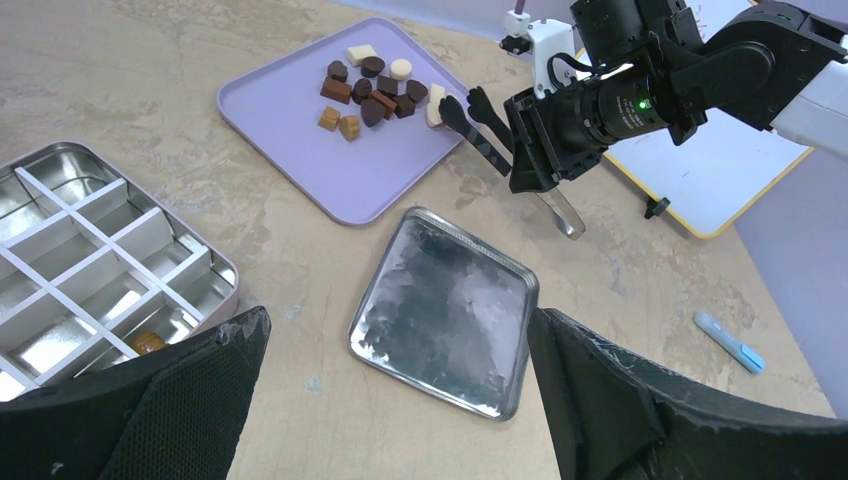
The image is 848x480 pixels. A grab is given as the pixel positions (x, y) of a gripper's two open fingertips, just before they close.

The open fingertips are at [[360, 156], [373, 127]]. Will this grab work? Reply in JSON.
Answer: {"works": false, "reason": "misses"}

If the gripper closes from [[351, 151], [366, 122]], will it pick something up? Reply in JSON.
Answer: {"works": false, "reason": "slips"}

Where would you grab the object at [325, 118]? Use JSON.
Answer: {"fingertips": [[325, 142], [350, 110]]}

